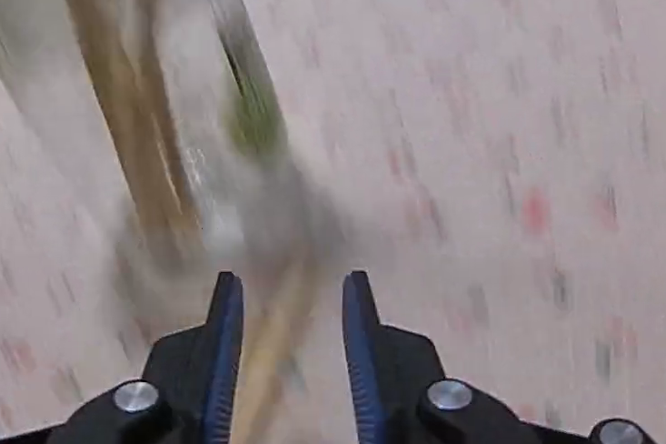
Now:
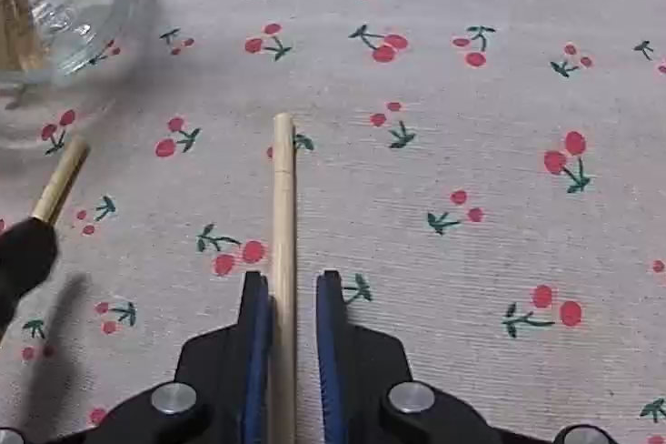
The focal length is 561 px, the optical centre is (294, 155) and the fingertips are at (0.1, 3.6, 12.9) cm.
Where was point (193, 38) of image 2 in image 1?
[348, 214]
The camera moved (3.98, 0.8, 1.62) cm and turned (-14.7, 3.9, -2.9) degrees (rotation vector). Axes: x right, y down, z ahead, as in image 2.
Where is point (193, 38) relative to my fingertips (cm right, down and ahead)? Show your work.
Match in image 1: (348, 214)
Lens distortion: small
Without the rotation = (348, 214) rotated by (14.7, -3.9, 2.9) degrees = (310, 71)
Disparity in x = 310 − 193 = 117 px
Pixels from centre = 310 − 294 = 16 px
Depth = (focal length × move right − pixels from centre × move ahead) ÷ disparity = (561 × 3.98 − 16 × 1.62) ÷ 117 = (2232.78 − 25.92) ÷ 117 = 2206.86 ÷ 117 = 18.9 cm
Right of the camera = (x − centre x) × depth ÷ focal length = (193 − 294) × 18.9 ÷ 561 = -3.4 cm
Down from the camera = (y − centre y) × depth ÷ focal length = (38 − 155) × 18.9 ÷ 561 = -3.9 cm
Offset = (right, down, depth) − fingertips = (-3.4, -3.9, 18.9) − (0.1, 3.6, 12.9) = (-3.5, -7.5, 6.0) cm
Is that point where the fingertips would close? no
